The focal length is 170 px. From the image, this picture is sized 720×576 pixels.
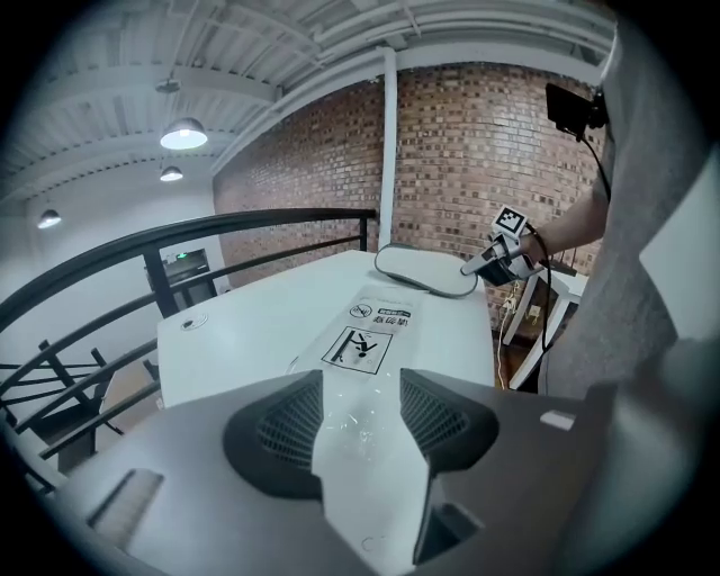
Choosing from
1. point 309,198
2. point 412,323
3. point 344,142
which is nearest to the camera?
point 412,323

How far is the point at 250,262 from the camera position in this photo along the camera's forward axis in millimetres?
735

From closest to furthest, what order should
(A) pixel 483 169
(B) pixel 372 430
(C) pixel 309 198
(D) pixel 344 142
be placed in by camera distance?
1. (B) pixel 372 430
2. (A) pixel 483 169
3. (D) pixel 344 142
4. (C) pixel 309 198

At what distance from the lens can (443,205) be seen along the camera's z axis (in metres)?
1.215

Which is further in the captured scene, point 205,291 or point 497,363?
point 205,291

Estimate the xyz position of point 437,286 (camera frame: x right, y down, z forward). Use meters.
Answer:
(0.195, -0.003, 0.397)

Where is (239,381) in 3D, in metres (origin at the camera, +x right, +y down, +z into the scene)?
(-0.159, 0.126, 0.181)

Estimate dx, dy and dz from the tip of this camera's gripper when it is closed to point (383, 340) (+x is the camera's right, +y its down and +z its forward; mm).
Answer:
(32, 33, 157)

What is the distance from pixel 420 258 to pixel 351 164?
1.594 metres

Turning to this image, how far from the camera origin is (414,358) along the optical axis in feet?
0.754

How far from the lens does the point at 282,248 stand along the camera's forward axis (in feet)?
8.494

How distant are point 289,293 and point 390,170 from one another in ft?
4.308

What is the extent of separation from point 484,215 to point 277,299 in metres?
1.476

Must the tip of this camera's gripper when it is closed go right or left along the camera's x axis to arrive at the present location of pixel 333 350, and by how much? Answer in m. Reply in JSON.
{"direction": "left", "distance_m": 0.045}

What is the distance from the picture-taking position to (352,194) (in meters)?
1.615

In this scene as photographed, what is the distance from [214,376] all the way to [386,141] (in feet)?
5.430

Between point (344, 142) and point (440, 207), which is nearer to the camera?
point (440, 207)

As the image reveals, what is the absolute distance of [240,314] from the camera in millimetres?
325

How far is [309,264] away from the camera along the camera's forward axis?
2.092 feet

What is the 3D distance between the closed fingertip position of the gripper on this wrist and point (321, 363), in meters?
0.137

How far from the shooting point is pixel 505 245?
0.973 feet

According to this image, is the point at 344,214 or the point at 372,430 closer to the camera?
the point at 372,430

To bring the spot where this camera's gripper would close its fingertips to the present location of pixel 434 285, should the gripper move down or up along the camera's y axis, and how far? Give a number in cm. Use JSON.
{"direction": "up", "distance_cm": 5.9}

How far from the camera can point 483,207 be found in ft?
3.469

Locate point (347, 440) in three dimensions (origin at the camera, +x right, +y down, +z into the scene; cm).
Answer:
(-1.1, 14.9, 13.1)

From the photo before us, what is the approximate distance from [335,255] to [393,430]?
0.693 m

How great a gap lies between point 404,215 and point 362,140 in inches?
34.35
